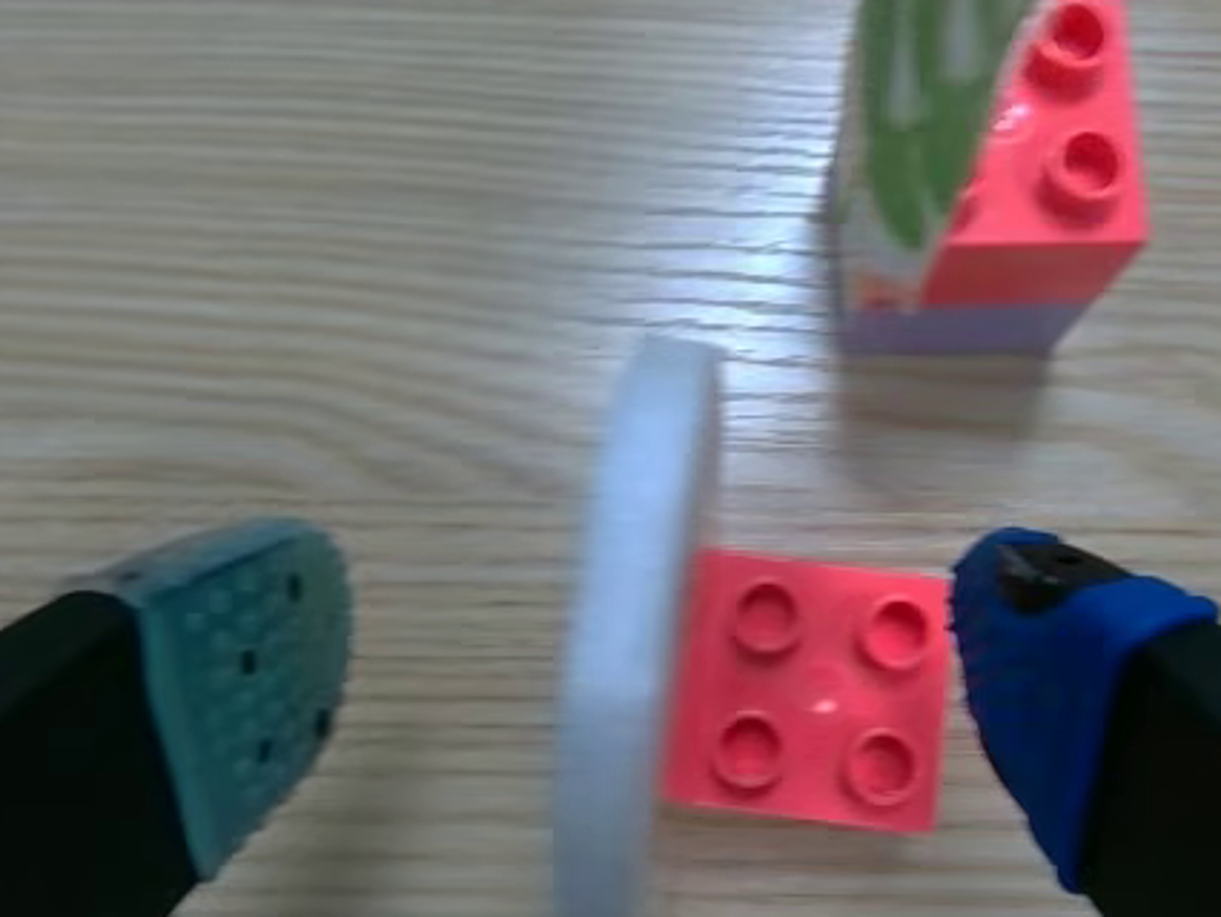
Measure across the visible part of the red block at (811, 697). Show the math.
Physical size ≈ 3.2 cm
Endpoints: (797, 816), (828, 566)
Size in pixels = √((828 − 797)² + (816 − 566)²) = 252 px
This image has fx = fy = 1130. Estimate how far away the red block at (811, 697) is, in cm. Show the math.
Distance from the camera = focal length × physical size / size in pixels = 1130 × 3.2 / 252 = 14.3 cm
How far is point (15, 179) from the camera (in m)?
0.171
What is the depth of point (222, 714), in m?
0.112
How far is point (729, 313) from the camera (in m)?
0.172
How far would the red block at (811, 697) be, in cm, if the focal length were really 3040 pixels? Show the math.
Distance from the camera = focal length × physical size / size in pixels = 3040 × 3.2 / 252 = 38.6 cm
